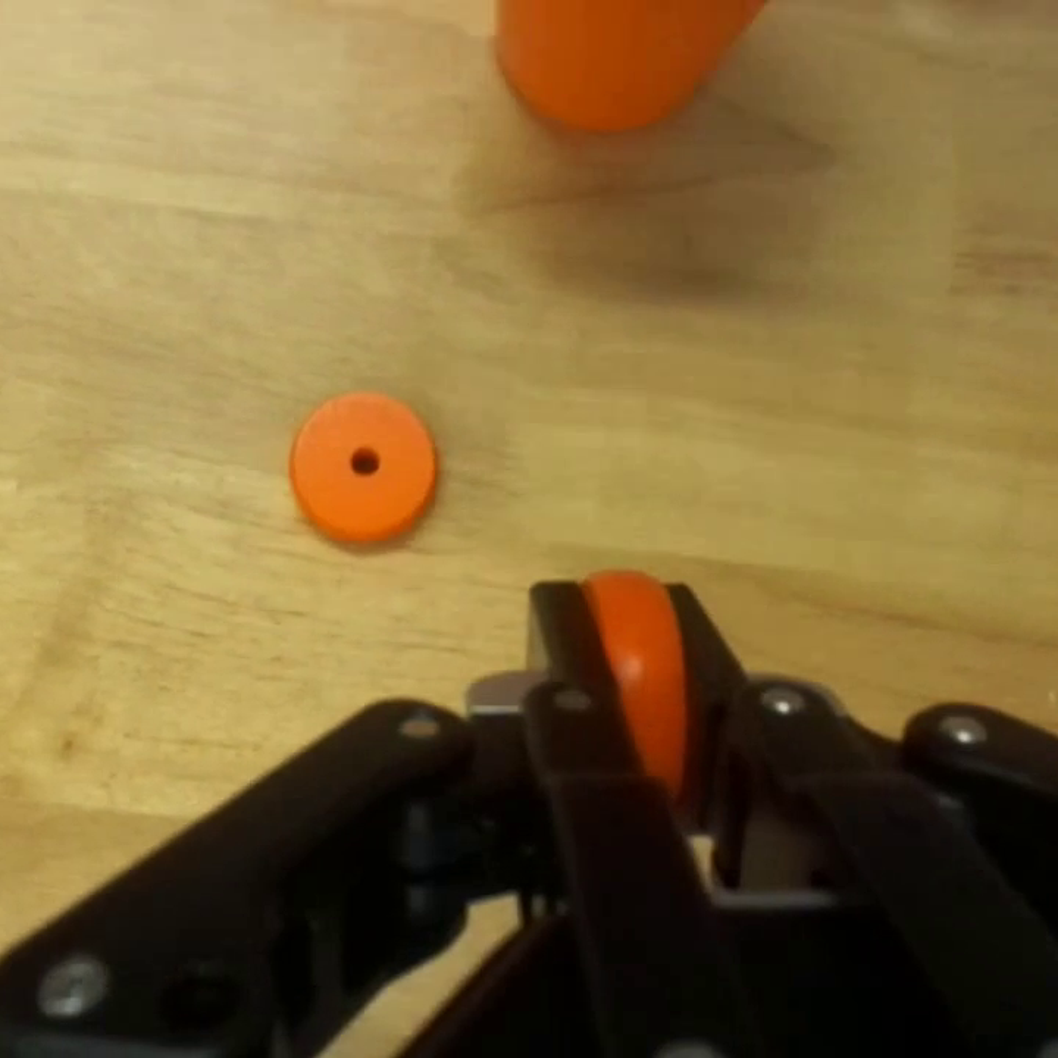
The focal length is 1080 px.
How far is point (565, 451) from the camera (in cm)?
27.6
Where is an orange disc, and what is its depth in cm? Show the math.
Pixel: (362, 465)
Edge pixels: (363, 393), (363, 541)
Size in pixels = 541 − 393 = 148 px
Actual size ≈ 3.7 cm
Depth = focal length × actual size ÷ size in pixels = 1080 × 3.7 ÷ 148 = 27.0 cm
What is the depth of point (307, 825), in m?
0.103
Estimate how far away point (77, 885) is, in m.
0.254
